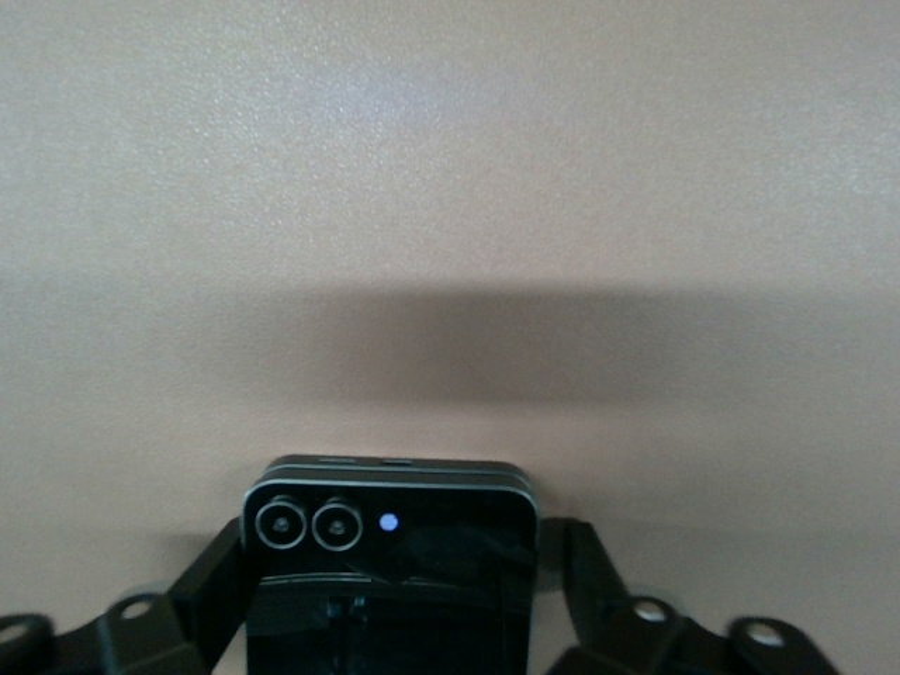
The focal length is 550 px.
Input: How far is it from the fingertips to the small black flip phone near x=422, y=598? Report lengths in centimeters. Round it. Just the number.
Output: 3
